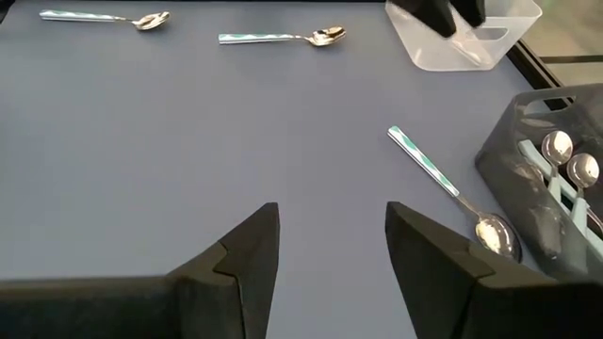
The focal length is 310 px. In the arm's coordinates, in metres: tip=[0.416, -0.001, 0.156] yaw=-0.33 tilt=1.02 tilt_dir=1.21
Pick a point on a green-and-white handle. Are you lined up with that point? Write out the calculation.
Green-and-white handle: at (397, 135)
Spot straight below the gripper: (302, 322)
Error right in the picture ≈ 0.104 m
Error up in the picture ≈ 0.188 m
Picture right, in the arm's axes = (cos(yaw), sin(yaw)) = (cos(-0.33), sin(-0.33)) = (0.946, -0.324)
Picture up, in the arm's axes = (-sin(yaw), cos(yaw)) = (0.324, 0.946)
Move = error right × picture right + error up × picture up = 0.104 × (0.946, -0.324) + 0.188 × (0.324, 0.946) = (0.159, 0.144) m
Target = tip + move = (0.416, -0.001) + (0.159, 0.144) = (0.575, 0.143) m
Distance to move = √(0.159² + 0.144²) = 0.215 m
Lined up (within 0.02 m)? 0.215 ≥ 0.02, so no
